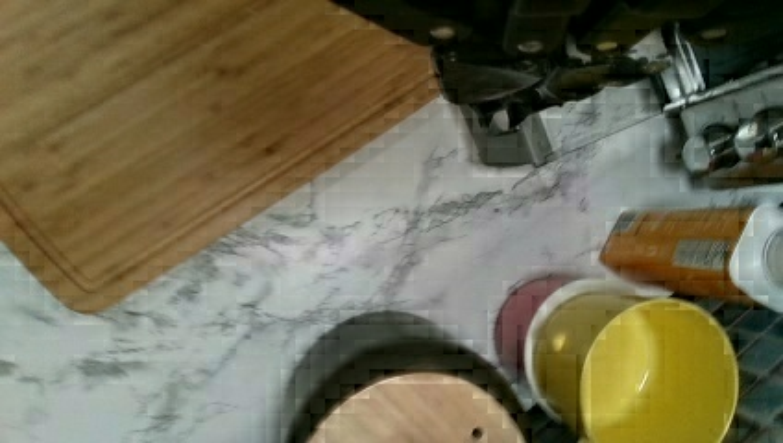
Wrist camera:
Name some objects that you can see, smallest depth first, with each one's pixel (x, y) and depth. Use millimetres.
1. round wooden lid: [425, 407]; 343 mm
2. orange spice bottle: [735, 255]; 365 mm
3. yellow cup: [614, 368]; 409 mm
4. wooden cutting board: [135, 135]; 439 mm
5. red cup: [514, 318]; 468 mm

